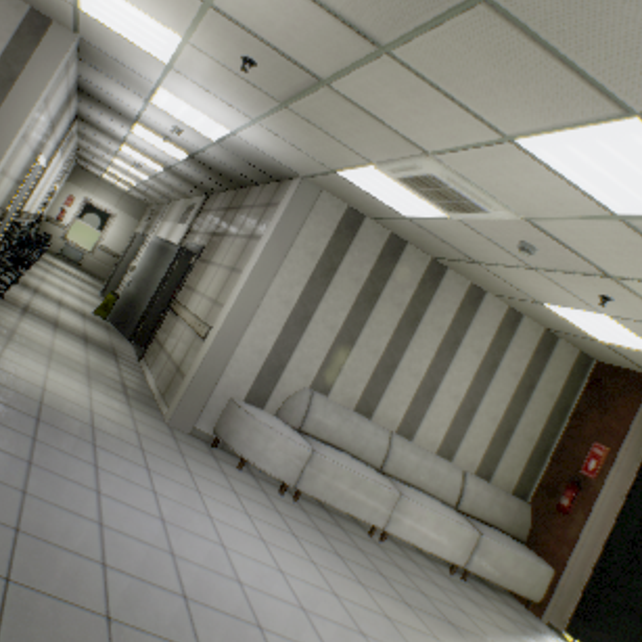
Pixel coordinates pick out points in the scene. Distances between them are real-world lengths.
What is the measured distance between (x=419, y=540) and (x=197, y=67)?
5757mm

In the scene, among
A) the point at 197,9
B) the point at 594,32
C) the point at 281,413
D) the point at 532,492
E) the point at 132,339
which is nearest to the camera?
the point at 594,32

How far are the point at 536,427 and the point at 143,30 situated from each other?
721 centimetres

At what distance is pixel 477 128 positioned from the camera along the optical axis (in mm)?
4276

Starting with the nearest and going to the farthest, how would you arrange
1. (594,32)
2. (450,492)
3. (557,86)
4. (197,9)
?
(594,32) < (557,86) < (197,9) < (450,492)

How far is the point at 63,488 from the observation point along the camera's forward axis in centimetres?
436

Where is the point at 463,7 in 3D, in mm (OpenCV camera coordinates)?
(670, -1502, 3081)

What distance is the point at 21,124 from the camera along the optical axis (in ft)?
22.0

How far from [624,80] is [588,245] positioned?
2.51m

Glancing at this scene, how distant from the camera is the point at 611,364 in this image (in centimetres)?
955

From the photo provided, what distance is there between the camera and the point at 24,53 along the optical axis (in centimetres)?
662

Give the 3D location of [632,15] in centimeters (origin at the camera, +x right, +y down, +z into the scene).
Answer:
(122, -121, 260)

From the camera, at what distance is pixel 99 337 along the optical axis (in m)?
11.1

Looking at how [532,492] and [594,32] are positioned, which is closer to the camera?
[594,32]

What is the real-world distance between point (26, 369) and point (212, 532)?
281 centimetres

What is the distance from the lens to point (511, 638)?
7093mm

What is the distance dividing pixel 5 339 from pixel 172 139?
3985 millimetres

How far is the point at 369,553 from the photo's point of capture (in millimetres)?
7212

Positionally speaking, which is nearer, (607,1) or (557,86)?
(607,1)

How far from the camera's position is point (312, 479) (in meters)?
7.53

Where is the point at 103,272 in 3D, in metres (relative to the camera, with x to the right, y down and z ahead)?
(-8.15, -1.88, 24.35)

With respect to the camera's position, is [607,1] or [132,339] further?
[132,339]

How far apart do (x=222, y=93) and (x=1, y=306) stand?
16.1 feet
